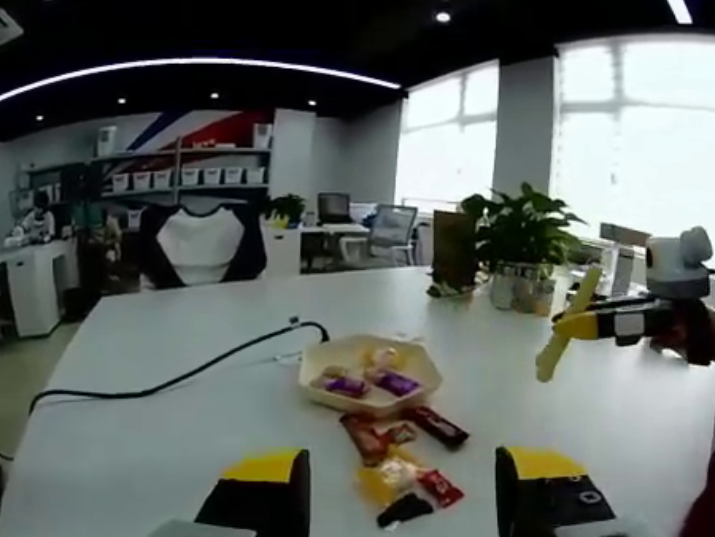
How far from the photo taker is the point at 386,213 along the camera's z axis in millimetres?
3141

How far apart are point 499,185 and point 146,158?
4681 mm

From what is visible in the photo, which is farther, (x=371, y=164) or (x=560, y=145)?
(x=371, y=164)

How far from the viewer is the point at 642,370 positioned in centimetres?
46.7

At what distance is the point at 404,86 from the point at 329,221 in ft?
6.96

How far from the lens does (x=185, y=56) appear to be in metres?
2.59

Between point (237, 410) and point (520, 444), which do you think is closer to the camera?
point (520, 444)

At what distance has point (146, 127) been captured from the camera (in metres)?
4.08

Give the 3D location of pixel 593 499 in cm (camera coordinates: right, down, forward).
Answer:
(6.0, 6.0, 5.5)

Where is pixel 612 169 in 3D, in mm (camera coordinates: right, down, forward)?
(1806, -792, 1832)

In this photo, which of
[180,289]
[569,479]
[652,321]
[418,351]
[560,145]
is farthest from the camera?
[560,145]

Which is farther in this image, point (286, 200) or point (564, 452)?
point (286, 200)

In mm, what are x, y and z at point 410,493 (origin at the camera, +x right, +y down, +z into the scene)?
(43, 207, 255)

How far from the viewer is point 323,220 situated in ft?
10.96

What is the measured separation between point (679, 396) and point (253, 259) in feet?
4.13

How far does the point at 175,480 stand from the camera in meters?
0.25

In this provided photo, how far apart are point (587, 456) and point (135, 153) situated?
217.65 inches

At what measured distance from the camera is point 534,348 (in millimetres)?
600

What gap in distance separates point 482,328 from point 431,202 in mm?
3200

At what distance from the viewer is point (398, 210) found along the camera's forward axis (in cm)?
310.9

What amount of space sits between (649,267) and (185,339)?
755mm

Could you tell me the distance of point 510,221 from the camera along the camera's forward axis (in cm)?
88.7

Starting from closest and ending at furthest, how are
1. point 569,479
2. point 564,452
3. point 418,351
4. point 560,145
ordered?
1. point 569,479
2. point 564,452
3. point 418,351
4. point 560,145
